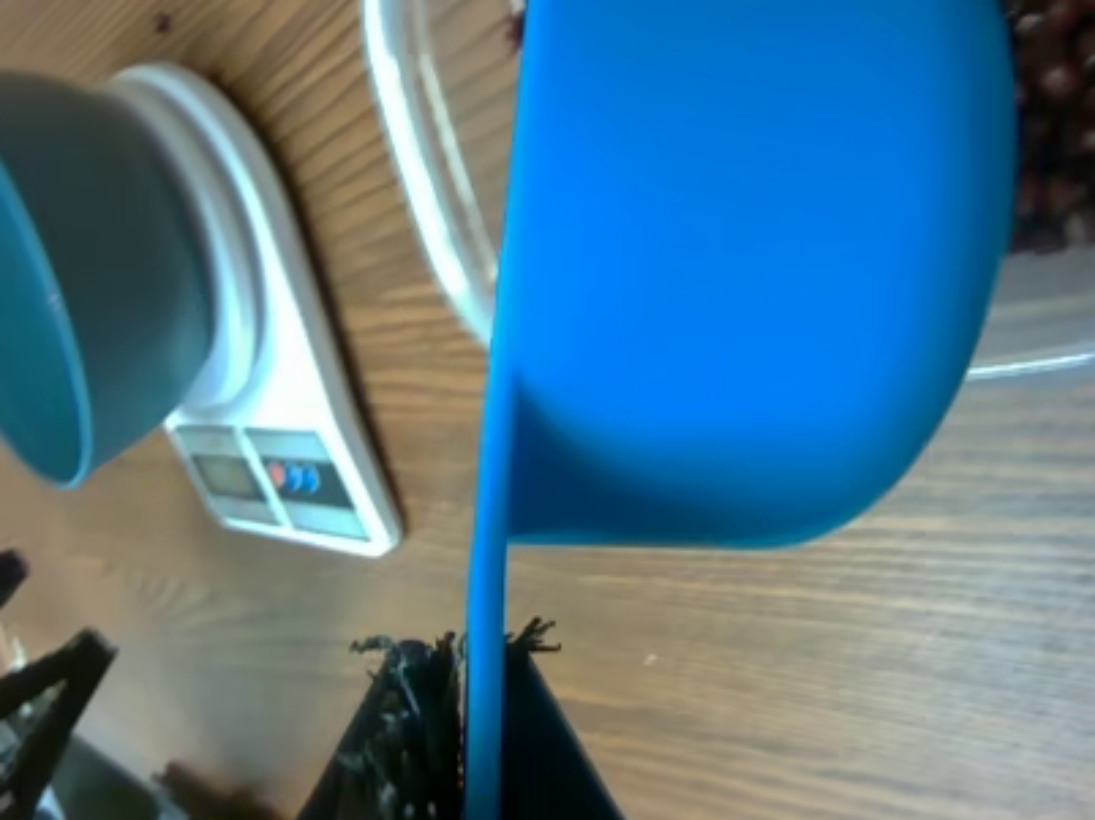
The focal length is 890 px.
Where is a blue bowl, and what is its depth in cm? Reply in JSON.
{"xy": [39, 208], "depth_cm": 27.5}
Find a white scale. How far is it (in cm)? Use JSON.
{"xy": [268, 434], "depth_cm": 38.9}
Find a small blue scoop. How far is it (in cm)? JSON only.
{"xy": [777, 303], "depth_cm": 10.1}
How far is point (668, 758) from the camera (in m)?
0.313
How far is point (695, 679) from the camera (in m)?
0.292
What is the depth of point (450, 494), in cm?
34.9
